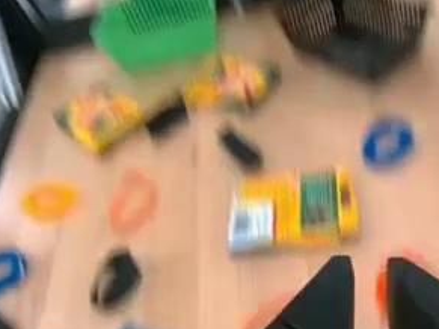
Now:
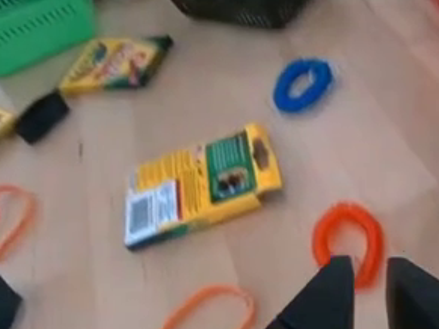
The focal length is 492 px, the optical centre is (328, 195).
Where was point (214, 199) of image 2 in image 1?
[303, 228]
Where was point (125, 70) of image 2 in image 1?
[240, 93]
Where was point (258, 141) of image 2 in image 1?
[345, 187]
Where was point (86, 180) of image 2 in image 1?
[198, 183]
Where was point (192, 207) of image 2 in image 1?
[284, 229]
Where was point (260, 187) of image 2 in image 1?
[341, 228]
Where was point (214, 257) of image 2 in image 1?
[296, 274]
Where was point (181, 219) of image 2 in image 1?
[275, 237]
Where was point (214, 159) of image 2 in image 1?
[308, 194]
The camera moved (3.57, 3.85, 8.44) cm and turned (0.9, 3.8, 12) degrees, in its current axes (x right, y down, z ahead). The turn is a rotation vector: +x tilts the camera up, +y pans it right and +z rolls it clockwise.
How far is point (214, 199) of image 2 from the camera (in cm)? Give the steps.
Match in image 1: (303, 228)
Lens distortion: small
With the camera's turn undone = (303, 228) rotated by (-0.9, -3.8, -12) degrees = (279, 244)
Shift in x = 279 - 214 = 65 px
Pixels from centre = 279 - 328 = -49 px
Depth = (focal length · move right - pixels from centre · move ahead) / shift = (492 · 3.57 - (-49) · 8.44) / 65 = (1756.44 - (-413.56)) / 65 = 2170 / 65 = 33.4 cm
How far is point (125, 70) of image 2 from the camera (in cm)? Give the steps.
Match in image 1: (240, 93)
Lens distortion: small
With the camera's turn undone = (240, 93) rotated by (-0.9, -3.8, -12) degrees = (188, 124)
Shift in x = 188 - 125 = 63 px
Pixels from centre = 188 - 328 = -140 px
Depth = (focal length · move right - pixels from centre · move ahead) / shift = (492 · 3.57 - (-140) · 8.44) / 63 = (1756.44 - (-1181.6)) / 63 = 2938.04 / 63 = 46.6 cm
